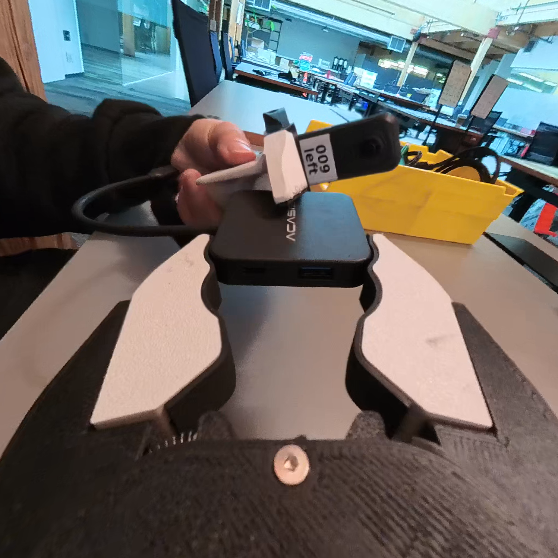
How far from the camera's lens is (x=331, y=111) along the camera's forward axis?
1.476 metres

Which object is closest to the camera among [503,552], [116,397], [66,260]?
[503,552]

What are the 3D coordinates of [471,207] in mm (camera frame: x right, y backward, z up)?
(281, -418, 107)

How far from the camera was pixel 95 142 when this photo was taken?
274mm

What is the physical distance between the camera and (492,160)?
4.556 m

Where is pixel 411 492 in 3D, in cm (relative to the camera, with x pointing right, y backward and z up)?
(2.1, -4.9, -3.3)

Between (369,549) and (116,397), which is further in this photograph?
(116,397)

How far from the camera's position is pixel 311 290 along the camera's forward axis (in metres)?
0.293

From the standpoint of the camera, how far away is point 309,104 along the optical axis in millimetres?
1494

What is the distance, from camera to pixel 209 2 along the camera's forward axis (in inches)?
153.44

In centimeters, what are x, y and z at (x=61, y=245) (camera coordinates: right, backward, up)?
(-57.3, -81.4, 9.6)

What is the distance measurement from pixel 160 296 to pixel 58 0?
220.57 inches

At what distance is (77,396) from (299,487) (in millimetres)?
50

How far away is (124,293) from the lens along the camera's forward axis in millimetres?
240

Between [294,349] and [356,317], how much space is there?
0.078m

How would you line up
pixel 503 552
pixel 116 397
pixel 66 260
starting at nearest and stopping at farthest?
pixel 503 552 → pixel 116 397 → pixel 66 260

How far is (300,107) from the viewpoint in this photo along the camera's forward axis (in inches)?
51.83

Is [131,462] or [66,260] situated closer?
[131,462]

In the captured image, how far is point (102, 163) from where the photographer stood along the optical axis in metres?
0.277

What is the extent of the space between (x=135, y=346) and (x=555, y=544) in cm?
8.6

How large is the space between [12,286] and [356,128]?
336 millimetres

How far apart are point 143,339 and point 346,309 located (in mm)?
226
